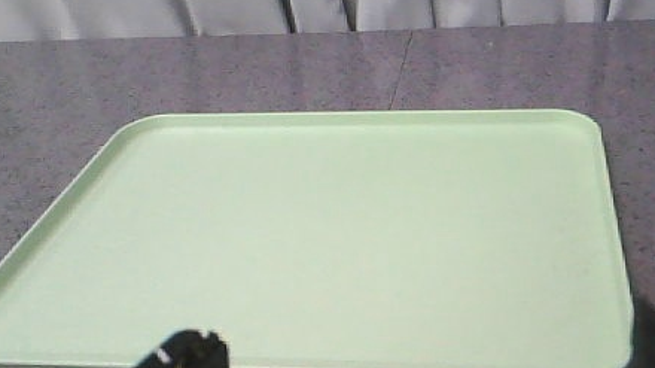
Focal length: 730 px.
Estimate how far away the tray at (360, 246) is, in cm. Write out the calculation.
True span ≈ 38.1 cm
Edges: (12, 250), (621, 250)
Span in pixels = 621 − 12 = 609 px
Distance = focal length × true span ÷ span in pixels = 730 × 38.1 ÷ 609 = 45.7 cm
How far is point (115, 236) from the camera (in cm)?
49.2
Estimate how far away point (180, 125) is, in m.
0.61
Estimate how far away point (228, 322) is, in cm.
41.1
